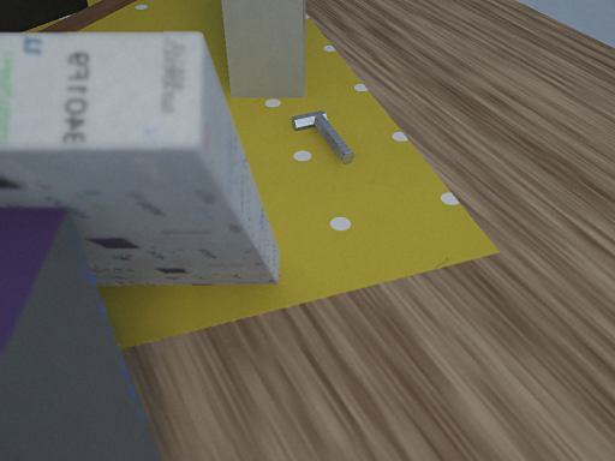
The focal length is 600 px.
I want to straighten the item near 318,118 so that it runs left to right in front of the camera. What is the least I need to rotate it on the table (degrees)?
68
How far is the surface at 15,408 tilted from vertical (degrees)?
0
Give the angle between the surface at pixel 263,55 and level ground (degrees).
90
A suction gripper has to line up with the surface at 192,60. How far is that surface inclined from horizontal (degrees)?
38
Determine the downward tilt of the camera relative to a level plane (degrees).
42
